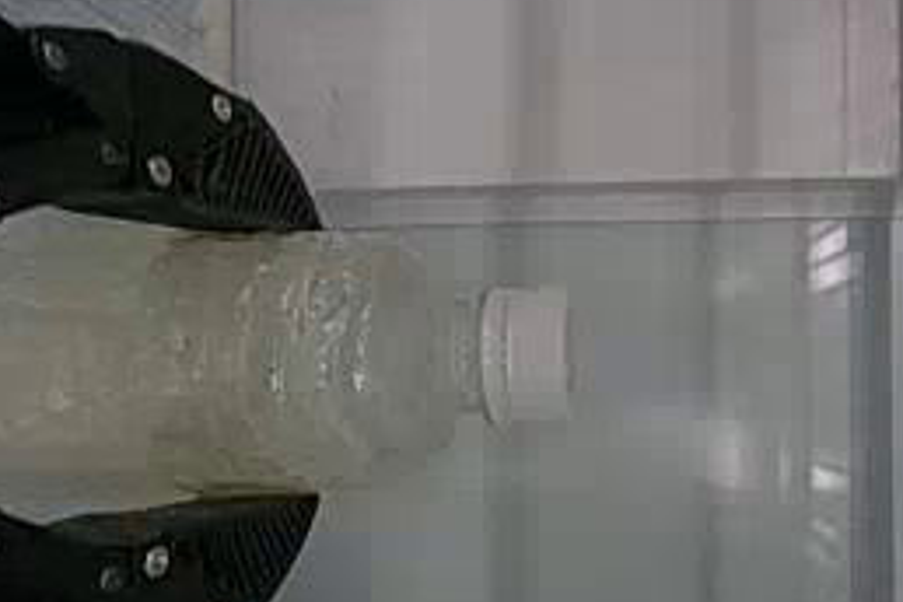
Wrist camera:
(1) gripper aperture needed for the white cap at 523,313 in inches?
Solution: 0.7 inches wide.
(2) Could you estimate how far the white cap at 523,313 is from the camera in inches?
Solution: Close to 6.4 inches.
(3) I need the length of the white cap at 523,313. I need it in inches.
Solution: I'd guess 1.1 inches.
